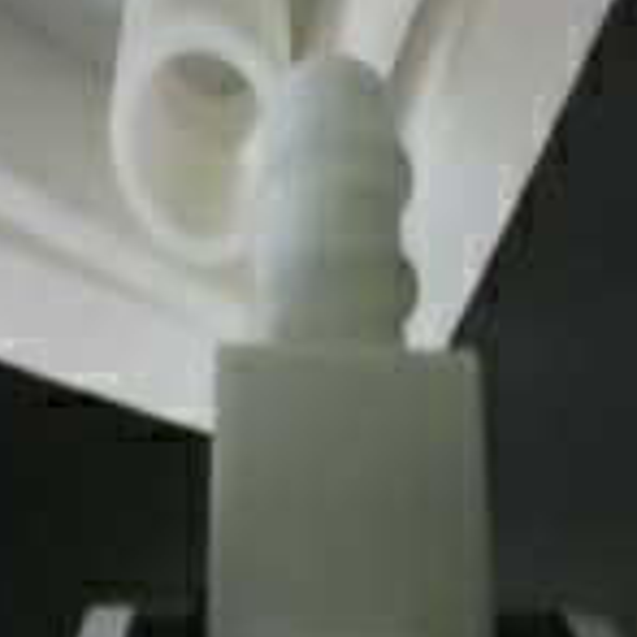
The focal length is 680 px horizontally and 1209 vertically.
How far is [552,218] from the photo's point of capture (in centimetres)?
17.0

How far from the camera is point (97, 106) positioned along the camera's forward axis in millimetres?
139

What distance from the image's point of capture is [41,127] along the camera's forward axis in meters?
0.131

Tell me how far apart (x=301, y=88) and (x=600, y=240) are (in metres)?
0.116

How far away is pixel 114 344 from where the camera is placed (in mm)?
143

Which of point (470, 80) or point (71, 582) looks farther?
point (71, 582)

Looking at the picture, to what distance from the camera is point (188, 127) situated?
13.6cm

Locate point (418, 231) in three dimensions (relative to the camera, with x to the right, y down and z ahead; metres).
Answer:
(0.019, -0.009, 0.131)

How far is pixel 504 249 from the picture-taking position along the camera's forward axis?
6.81 inches

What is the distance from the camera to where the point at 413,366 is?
0.246 ft

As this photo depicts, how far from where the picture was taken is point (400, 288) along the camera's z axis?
3.15 inches

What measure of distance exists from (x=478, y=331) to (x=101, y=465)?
0.110 meters

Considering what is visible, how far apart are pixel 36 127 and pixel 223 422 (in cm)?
7.8

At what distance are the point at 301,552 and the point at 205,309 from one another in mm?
77

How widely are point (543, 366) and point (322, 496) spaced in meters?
0.136

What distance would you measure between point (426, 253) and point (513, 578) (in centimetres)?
12.5

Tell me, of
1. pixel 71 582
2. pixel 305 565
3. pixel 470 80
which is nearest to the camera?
pixel 305 565

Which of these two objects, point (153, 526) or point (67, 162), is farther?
point (153, 526)

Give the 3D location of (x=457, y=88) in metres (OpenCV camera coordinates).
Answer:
(0.024, -0.022, 0.118)

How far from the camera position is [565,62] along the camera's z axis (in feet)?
0.384

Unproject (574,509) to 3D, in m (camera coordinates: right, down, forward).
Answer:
(0.081, 0.034, 0.221)

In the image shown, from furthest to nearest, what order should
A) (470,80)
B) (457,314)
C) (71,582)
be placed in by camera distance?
(71,582) → (457,314) → (470,80)

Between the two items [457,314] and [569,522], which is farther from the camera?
[569,522]
